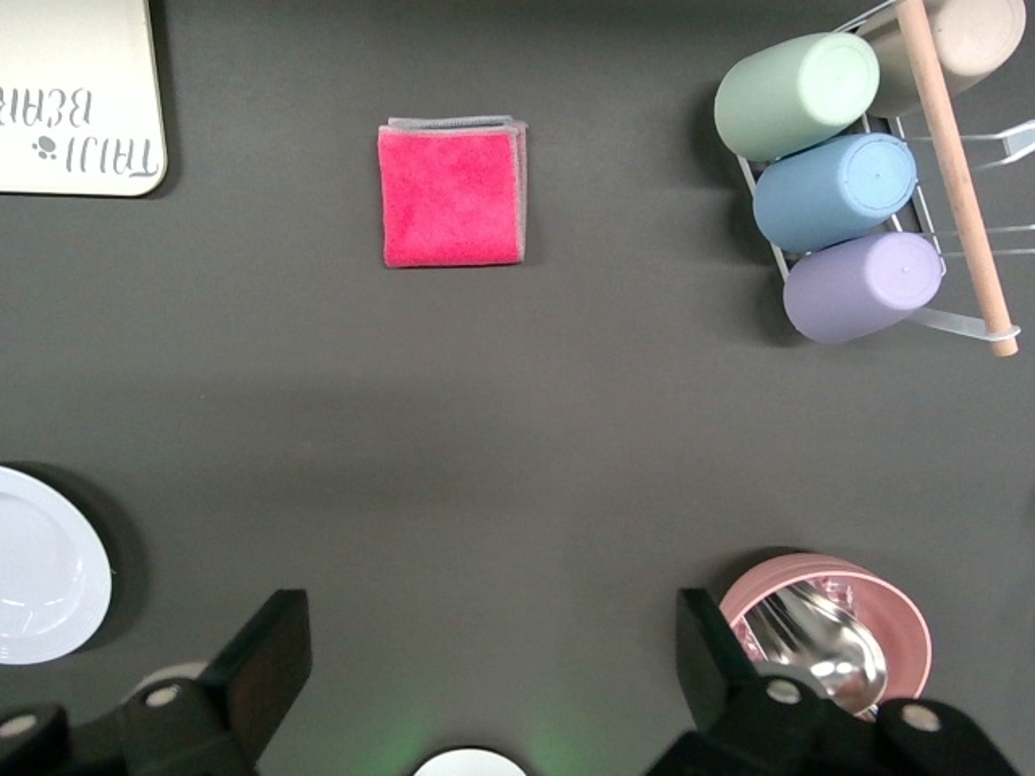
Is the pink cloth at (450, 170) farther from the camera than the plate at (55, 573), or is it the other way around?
The plate
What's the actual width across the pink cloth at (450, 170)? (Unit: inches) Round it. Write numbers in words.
Five inches
